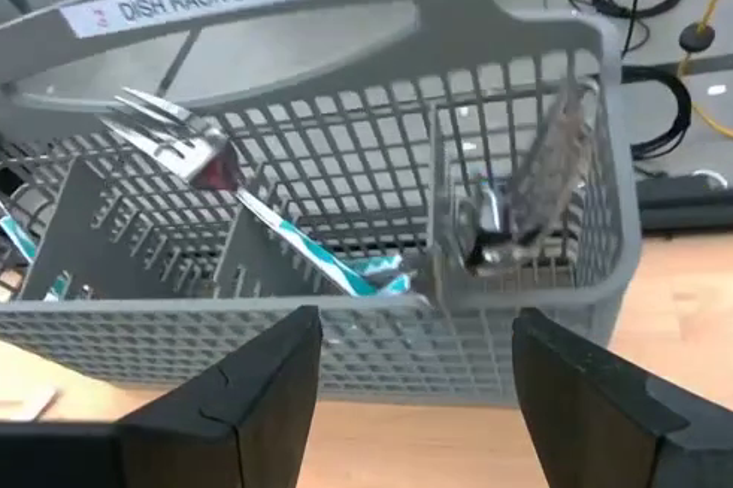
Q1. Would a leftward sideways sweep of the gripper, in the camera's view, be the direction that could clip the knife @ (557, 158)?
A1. No

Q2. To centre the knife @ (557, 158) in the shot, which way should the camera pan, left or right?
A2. Right

